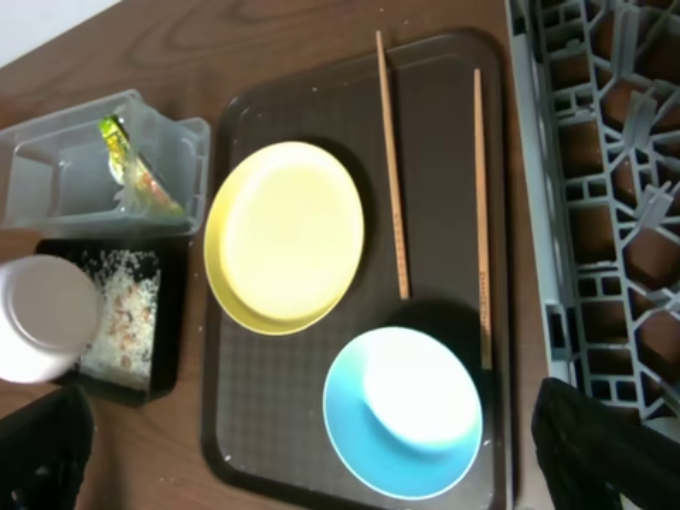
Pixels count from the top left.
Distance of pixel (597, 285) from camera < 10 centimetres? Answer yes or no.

no

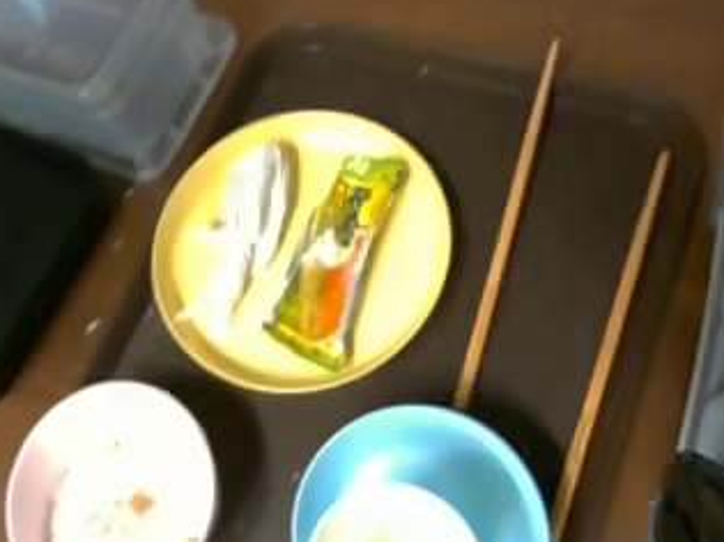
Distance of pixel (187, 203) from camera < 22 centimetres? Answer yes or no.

no

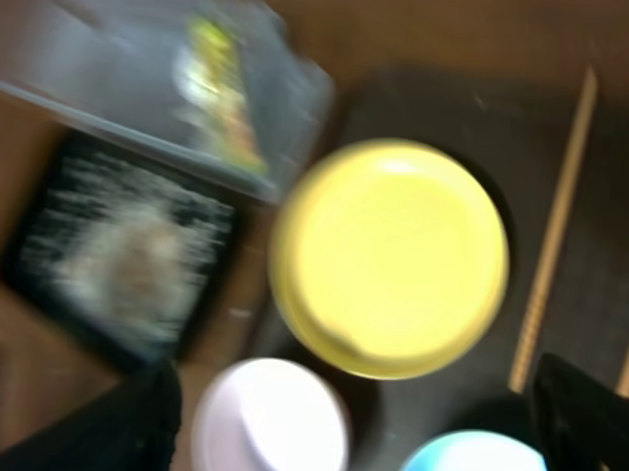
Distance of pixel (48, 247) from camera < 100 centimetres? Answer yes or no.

yes

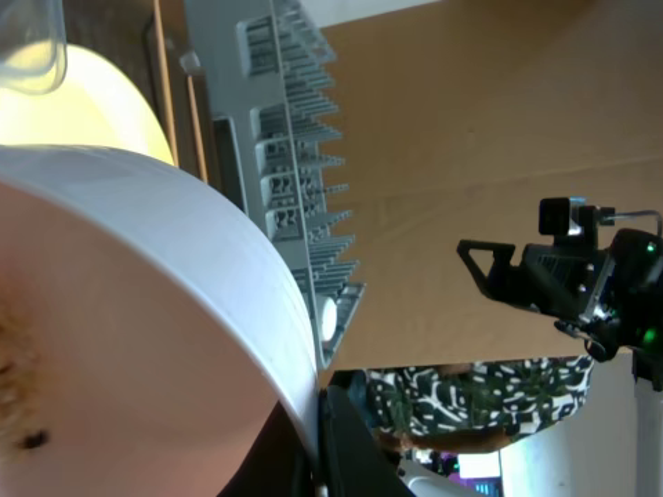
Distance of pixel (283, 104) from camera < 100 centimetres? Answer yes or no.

yes

